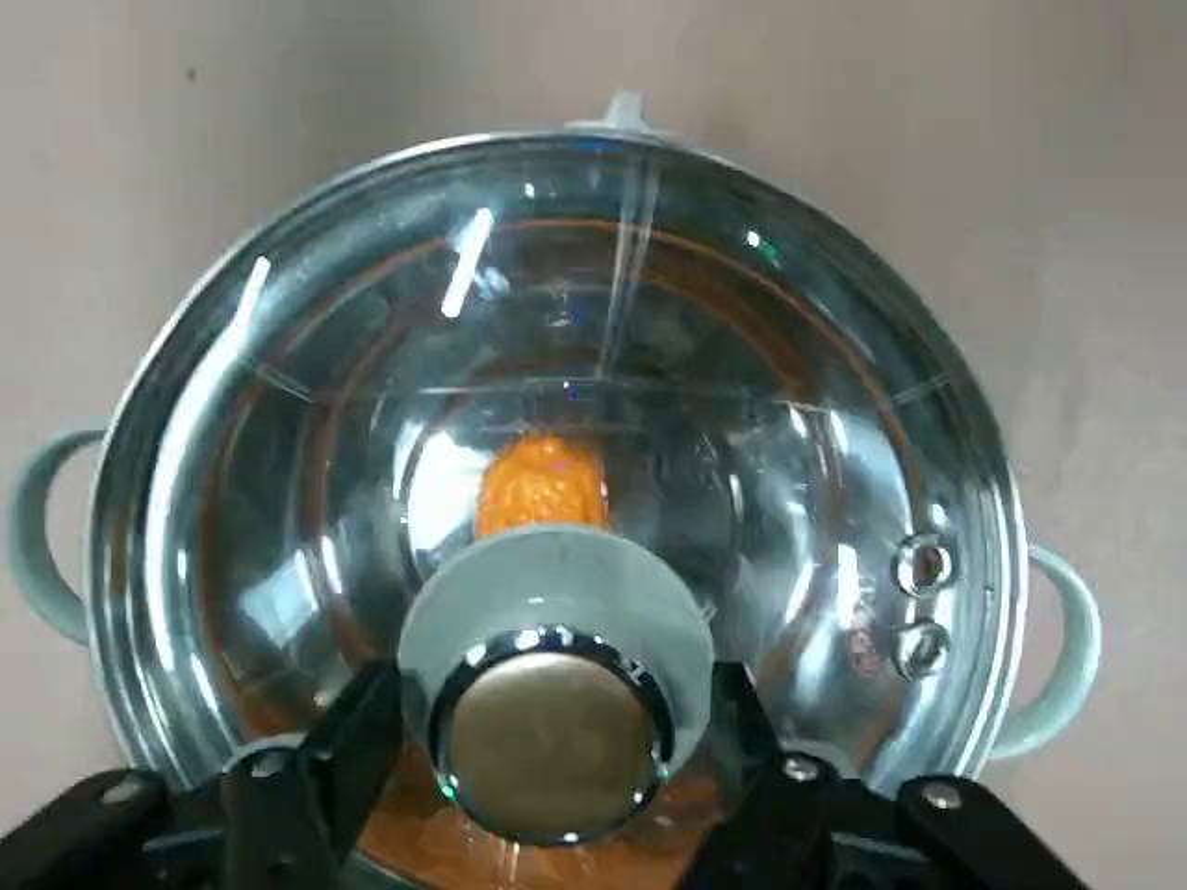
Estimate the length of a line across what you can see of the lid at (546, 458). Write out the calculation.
Actual size ≈ 22.6 cm
Opposite edges: (105, 454), (1005, 463)
Size in the image = √((1005 − 105)² + (463 − 454)²) = 900 px
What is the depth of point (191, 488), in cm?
19.3
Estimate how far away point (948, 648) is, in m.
0.19
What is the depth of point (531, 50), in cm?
28.7
